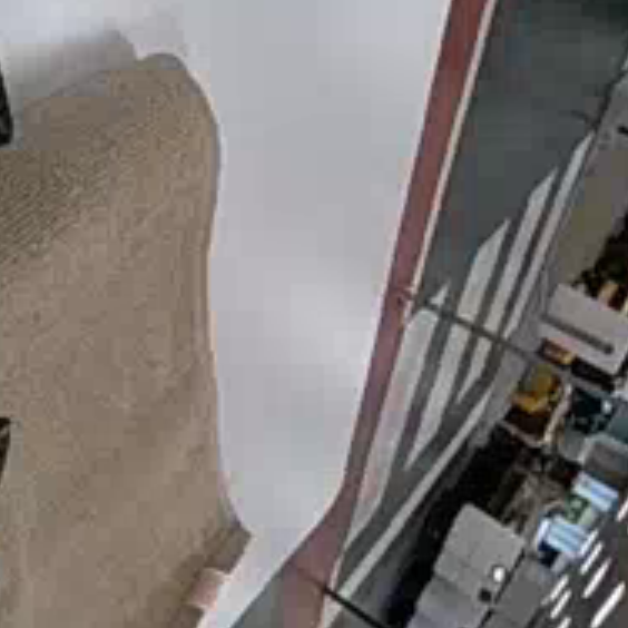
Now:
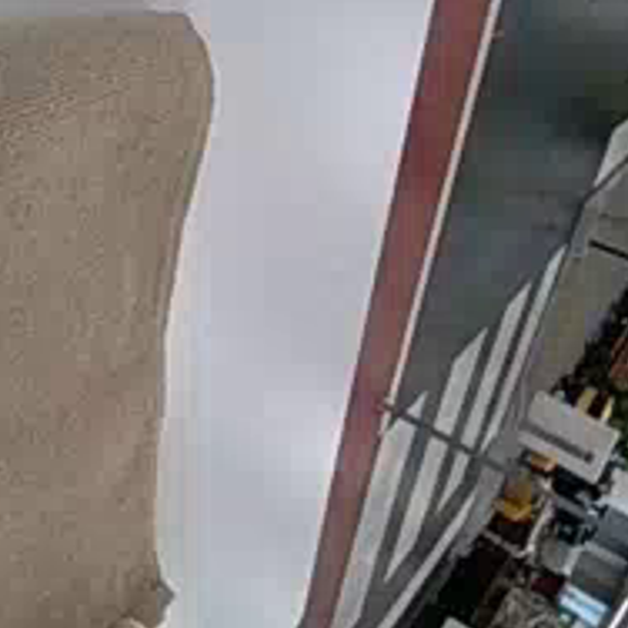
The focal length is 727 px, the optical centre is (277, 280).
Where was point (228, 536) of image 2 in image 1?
[261, 389]
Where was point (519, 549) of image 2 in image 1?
[536, 439]
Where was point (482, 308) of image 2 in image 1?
[505, 202]
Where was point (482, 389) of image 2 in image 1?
[503, 282]
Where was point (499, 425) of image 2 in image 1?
[519, 319]
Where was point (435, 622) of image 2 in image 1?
[453, 508]
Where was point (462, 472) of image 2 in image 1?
[482, 365]
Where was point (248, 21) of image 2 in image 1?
out of view
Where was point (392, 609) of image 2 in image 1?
[412, 496]
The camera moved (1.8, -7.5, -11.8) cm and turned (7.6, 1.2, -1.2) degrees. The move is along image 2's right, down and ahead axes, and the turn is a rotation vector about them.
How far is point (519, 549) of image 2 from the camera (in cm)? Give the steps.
Same point in image 1: (536, 439)
Lens distortion: small
Corrected for the turn = (536, 439) rotated by (-7.6, -1.2, 1.2) degrees = (524, 548)
Shift in x = 524 − 519 = 5 px, too small to triangulate
Depth ≈ 864.4 cm
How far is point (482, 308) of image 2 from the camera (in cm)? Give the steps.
Same point in image 1: (505, 202)
Lens distortion: small
Corrected for the turn = (505, 202) rotated by (-7.6, -1.2, 1.2) degrees = (488, 303)
Shift in x = 488 − 482 = 6 px, too small to triangulate
Depth ≈ 492.0 cm
